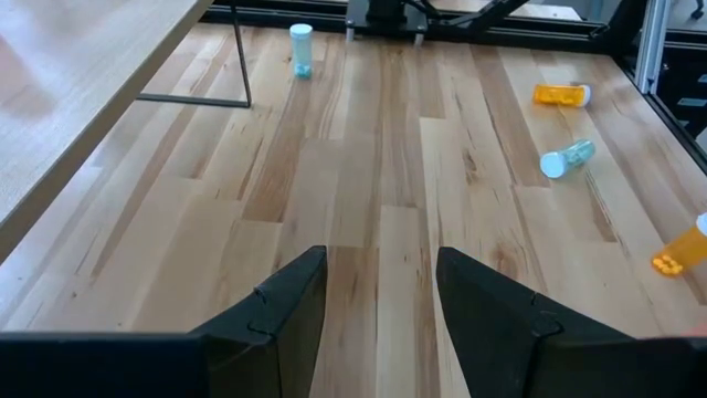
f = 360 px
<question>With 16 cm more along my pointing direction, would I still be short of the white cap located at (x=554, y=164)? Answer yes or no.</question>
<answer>yes</answer>
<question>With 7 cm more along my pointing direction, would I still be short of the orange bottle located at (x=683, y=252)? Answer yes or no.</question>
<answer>yes</answer>
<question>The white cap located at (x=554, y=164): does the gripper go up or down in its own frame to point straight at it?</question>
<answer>down</answer>
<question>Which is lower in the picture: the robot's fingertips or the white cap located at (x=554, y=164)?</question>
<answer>the robot's fingertips</answer>
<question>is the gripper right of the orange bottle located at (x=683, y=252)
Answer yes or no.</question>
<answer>no</answer>
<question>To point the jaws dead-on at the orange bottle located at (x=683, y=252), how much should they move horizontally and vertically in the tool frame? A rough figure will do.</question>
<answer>26 cm to the right / 9 cm down</answer>
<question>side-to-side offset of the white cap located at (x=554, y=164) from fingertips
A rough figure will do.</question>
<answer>19 cm to the right</answer>
